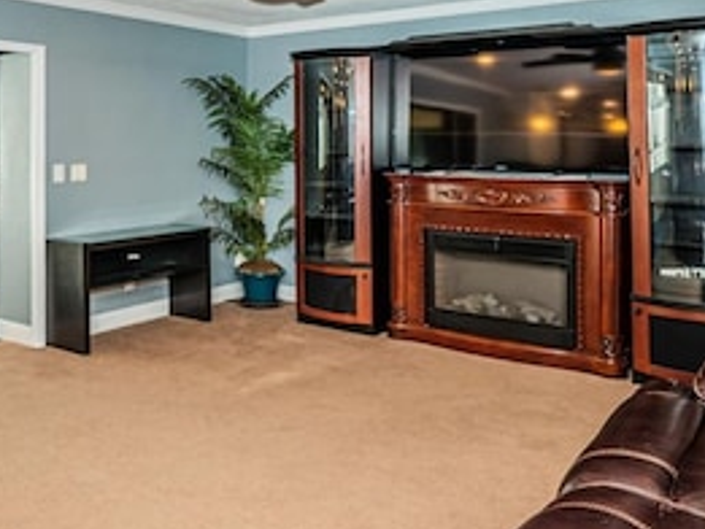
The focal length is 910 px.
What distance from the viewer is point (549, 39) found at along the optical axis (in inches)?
246

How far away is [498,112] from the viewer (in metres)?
6.57

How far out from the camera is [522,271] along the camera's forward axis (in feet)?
20.6

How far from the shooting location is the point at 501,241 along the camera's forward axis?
20.8 ft

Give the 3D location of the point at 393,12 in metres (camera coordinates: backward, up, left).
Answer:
(-7.02, 1.82, -0.25)

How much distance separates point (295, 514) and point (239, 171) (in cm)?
454

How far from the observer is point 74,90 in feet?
20.9

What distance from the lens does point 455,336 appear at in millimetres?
6534

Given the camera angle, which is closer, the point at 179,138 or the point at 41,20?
the point at 41,20

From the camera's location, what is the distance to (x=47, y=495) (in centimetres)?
348

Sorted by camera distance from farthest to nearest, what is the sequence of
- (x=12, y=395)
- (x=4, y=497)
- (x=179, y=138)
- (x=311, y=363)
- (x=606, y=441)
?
(x=179, y=138), (x=311, y=363), (x=12, y=395), (x=4, y=497), (x=606, y=441)

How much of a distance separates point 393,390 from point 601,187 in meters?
1.81

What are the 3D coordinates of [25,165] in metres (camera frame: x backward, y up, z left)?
(-6.13, 0.69, 2.26)

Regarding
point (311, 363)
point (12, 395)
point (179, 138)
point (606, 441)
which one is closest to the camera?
point (606, 441)

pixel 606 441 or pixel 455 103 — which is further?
pixel 455 103

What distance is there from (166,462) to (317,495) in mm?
748

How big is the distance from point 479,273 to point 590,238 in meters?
0.80

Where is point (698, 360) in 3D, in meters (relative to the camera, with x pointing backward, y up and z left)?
(-5.59, -0.57, -1.93)

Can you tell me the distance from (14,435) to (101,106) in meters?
3.12

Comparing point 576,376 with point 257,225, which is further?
point 257,225

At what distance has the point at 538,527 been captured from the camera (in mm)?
2058

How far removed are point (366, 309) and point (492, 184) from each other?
127cm

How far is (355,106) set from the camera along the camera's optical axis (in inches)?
271
